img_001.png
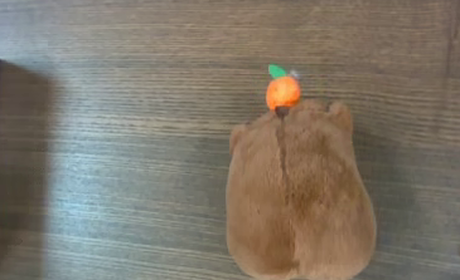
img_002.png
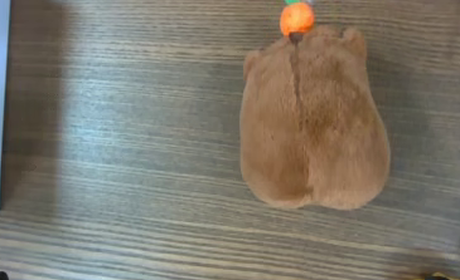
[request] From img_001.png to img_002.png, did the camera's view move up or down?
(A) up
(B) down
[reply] (B) down
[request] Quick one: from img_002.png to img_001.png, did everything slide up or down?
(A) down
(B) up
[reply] (A) down
